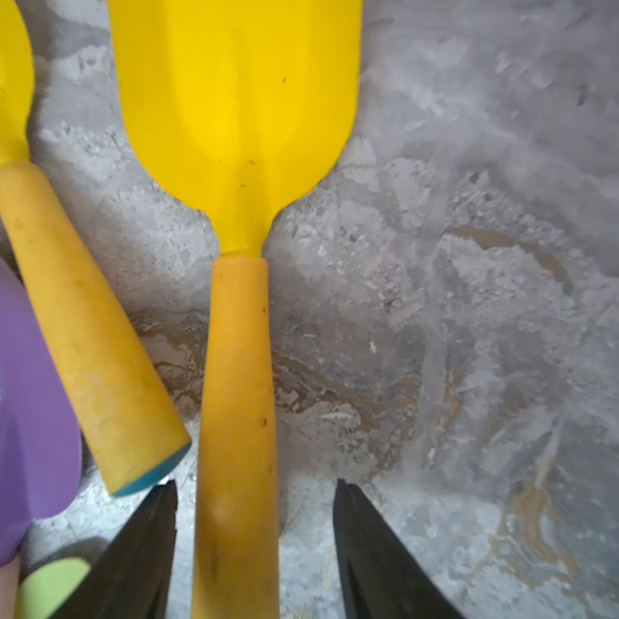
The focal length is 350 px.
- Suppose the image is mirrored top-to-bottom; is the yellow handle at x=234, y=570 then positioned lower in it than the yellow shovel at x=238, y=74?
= no
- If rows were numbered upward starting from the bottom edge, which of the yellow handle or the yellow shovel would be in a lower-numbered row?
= the yellow handle
